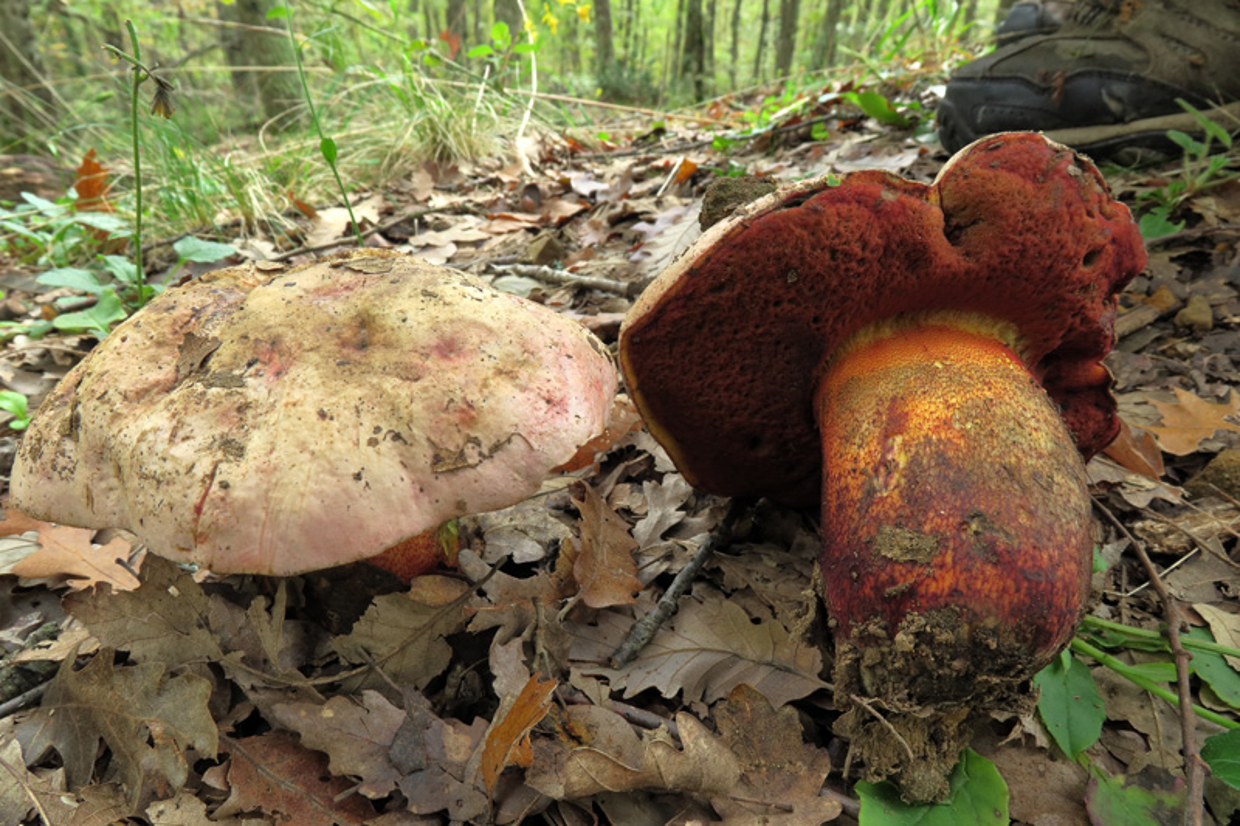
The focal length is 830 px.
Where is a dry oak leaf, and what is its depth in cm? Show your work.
Position in the image: (702, 653)
Edge pixels: (572, 647), (820, 662)
Size in pixels = sqrt((820 - 572)^2 + (662 - 647)^2) = 248 px
Actual size: about 7.1 cm
Depth = focal length * actual size / size in pixels = 830 * 7.1 / 248 = 23.8 cm
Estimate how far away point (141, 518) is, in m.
0.19
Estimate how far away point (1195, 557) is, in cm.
26.0
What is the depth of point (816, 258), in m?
0.20
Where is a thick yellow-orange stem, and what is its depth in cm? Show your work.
Position in the image: (946, 518)
Edge pixels: (932, 318), (941, 788)
Size in pixels = sqrt((941 - 932)^2 + (788 - 318)^2) = 470 px
Actual size: about 10.7 cm
Depth = focal length * actual size / size in pixels = 830 * 10.7 / 470 = 18.9 cm
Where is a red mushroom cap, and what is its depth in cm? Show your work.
Position in the image: (862, 278)
Edge pixels: (630, 385), (1132, 222)
Size in pixels = sqrt((1132 - 630)^2 + (385 - 222)^2) = 528 px
Actual size: about 13.6 cm
Depth = focal length * actual size / size in pixels = 830 * 13.6 / 528 = 21.4 cm
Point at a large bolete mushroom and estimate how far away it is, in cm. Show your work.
Position in the image: (909, 413)
Edge pixels: (876, 171), (946, 789)
Size in pixels = sqrt((946 - 876)^2 + (789 - 171)^2) = 622 px
Actual size: about 15.2 cm
Depth = focal length * actual size / size in pixels = 830 * 15.2 / 622 = 20.3 cm
